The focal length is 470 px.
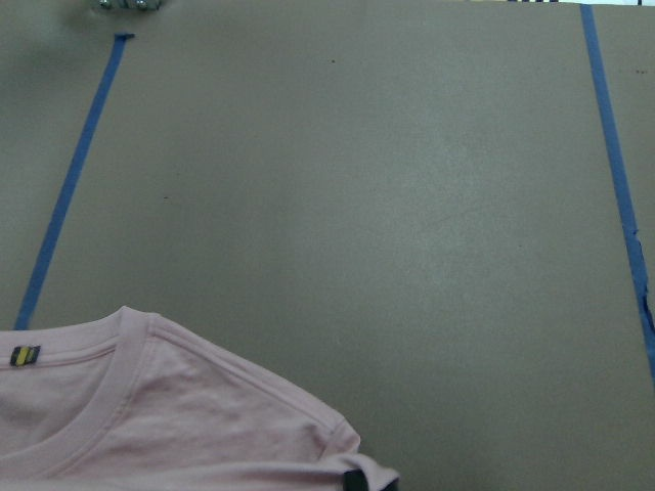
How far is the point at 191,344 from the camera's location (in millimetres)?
291

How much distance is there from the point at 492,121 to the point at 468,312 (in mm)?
155

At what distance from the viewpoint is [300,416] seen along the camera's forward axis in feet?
0.880

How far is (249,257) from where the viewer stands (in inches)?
12.44

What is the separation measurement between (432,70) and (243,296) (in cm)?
23.6

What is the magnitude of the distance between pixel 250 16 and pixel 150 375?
30.9 centimetres

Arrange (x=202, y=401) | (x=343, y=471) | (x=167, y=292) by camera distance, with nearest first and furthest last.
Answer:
(x=343, y=471) → (x=202, y=401) → (x=167, y=292)

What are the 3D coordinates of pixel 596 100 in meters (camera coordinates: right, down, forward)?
(0.207, -0.111, 0.365)

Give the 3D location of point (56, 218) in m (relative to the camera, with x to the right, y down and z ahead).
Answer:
(-0.192, -0.018, 0.333)

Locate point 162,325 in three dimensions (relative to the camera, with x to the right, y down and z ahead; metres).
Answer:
(-0.104, 0.051, 0.297)

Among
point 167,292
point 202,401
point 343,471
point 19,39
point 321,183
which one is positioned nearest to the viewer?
point 343,471

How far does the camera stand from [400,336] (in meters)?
0.291

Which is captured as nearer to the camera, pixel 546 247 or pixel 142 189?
pixel 546 247

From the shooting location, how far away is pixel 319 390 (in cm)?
27.7

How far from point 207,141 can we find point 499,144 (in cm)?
21.9

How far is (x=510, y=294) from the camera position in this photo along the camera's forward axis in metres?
0.301

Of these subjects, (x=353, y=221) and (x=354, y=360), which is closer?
(x=354, y=360)

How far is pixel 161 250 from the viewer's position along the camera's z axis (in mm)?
320

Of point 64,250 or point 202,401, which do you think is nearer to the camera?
point 202,401

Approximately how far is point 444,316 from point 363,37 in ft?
0.811

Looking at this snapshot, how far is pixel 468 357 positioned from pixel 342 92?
0.727 feet

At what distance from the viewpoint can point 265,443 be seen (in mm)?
263

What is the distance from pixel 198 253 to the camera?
0.319 metres
